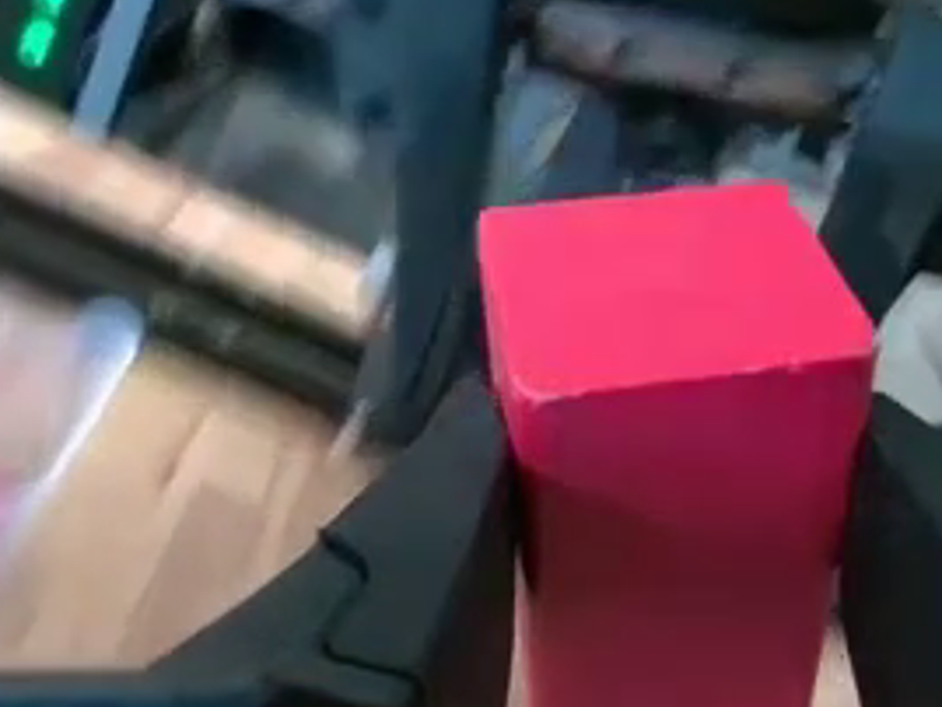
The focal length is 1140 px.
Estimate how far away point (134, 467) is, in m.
0.551
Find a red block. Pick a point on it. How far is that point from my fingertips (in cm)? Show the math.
Where the fingertips would meet: pixel (676, 458), depth ≈ 11.0 cm
Red block: pixel (677, 320), depth ≈ 9.5 cm
Ahead = object depth - fingertip depth = 9.5 - 11.0 = -1.5 cm
Right of the fingertips ≈ -0.1 cm
Down from the fingertips ≈ -1.4 cm
Distance = sqrt(ahead^2 + right^2 + down^2) = sqrt((-1.5)^2 + (-0.1)^2 + (-1.4)^2) = 2.1 cm
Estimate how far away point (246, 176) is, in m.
2.425
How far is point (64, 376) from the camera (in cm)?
57.5
